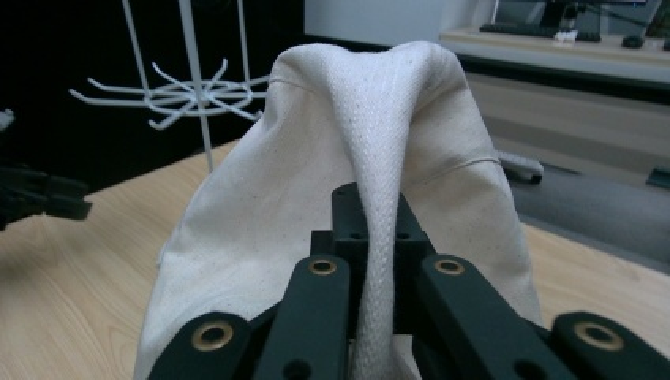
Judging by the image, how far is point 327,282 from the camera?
6.6cm

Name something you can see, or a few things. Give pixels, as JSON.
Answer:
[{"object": "cap", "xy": [348, 173]}]

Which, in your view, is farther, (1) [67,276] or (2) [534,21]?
(2) [534,21]

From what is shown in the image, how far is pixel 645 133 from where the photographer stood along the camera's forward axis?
3.660 ft

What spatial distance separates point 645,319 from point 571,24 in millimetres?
1755

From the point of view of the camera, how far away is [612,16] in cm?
144.4

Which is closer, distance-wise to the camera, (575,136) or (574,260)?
(574,260)

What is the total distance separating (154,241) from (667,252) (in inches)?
69.90

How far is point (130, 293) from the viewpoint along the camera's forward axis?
15.08 inches

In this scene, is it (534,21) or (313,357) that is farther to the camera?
(534,21)

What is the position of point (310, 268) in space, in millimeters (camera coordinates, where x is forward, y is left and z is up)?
(71, 5, -16)

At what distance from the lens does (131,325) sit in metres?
0.35

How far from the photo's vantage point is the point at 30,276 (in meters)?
0.40

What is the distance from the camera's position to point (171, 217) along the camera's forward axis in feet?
1.66

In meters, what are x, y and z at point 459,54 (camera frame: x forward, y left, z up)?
(1.336, -0.487, 0.527)

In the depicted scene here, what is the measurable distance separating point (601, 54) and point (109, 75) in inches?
60.90

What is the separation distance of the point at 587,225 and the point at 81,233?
1.74 m

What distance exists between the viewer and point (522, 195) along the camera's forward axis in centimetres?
165.9
